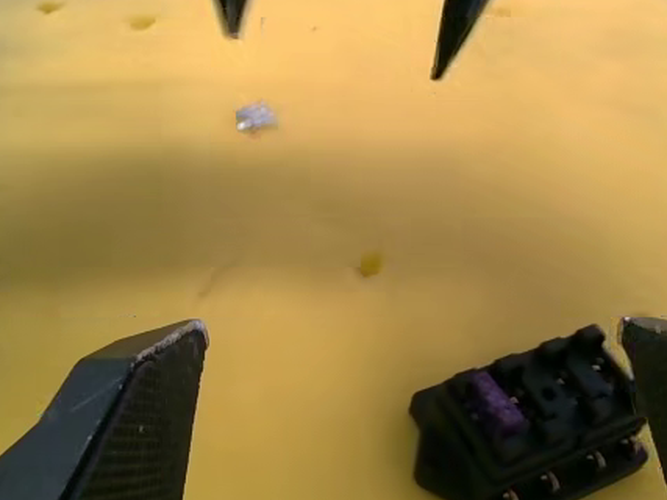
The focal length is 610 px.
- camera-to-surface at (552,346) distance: 0.194 m
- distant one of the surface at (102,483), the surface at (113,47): the surface at (113,47)
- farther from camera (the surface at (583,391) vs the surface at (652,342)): the surface at (583,391)
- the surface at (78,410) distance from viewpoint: 0.069 m
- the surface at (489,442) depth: 0.174 m
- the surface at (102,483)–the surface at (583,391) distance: 0.159 m
